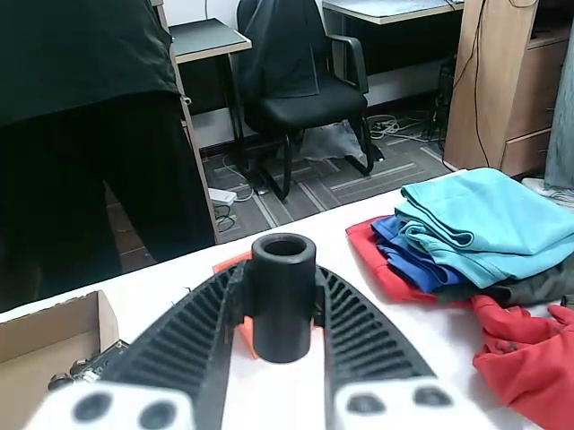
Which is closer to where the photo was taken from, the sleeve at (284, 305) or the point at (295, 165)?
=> The sleeve at (284, 305)
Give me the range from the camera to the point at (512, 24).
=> 136.7 cm
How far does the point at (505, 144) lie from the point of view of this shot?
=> 155.4 cm
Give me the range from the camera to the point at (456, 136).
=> 174.6 cm
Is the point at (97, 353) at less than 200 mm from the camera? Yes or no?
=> No
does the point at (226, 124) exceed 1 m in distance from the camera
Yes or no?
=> Yes
